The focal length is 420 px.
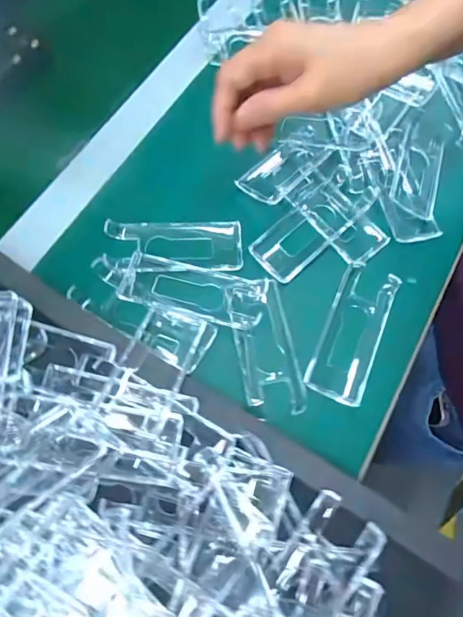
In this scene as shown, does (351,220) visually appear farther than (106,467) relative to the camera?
Yes

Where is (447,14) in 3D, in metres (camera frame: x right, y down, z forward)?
(0.125, -0.170, 0.242)

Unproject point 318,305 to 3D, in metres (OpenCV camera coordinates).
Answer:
(0.081, -0.002, 0.392)

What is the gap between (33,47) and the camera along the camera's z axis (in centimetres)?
40.7

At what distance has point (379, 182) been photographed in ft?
1.26

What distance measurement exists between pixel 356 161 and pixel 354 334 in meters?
0.16

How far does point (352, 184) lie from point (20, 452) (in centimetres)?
33.8

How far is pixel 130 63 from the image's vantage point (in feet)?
4.03

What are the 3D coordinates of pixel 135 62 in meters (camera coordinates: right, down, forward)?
(-0.284, -0.726, 1.235)

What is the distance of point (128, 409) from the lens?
27.3 cm

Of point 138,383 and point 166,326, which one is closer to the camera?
point 138,383

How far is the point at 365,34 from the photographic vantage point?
0.25 m

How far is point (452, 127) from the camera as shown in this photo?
15.56 inches

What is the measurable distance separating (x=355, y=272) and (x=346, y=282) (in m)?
0.01

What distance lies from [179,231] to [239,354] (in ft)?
0.38

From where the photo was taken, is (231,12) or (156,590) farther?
(231,12)

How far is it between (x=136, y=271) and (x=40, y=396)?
0.381 feet

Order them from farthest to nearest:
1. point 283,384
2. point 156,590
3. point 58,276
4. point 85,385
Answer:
point 58,276 → point 283,384 → point 85,385 → point 156,590

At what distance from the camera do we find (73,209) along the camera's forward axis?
1.229ft

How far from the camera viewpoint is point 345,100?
0.26 m

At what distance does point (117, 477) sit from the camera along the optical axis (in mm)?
260

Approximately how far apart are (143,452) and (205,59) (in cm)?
35.9

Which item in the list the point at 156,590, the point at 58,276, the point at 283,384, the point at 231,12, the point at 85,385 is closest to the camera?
the point at 156,590
